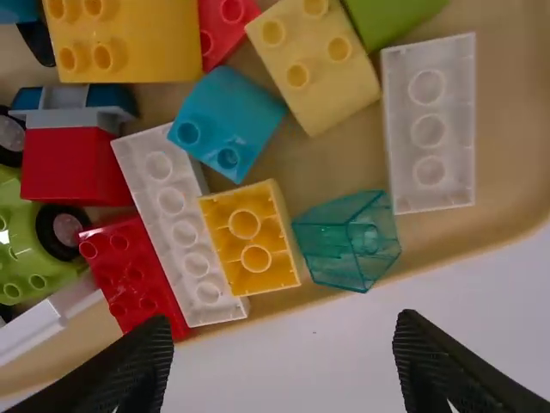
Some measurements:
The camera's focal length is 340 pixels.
### Which vertical line of a 3x3 composition grid lies closer to the yellow block at (107, 40): right or left?
left

### In a horizontally flipped copy of this image, which side of the yellow-orange block at (247, 219) would the yellow block at (107, 40) be on, right or left?
right

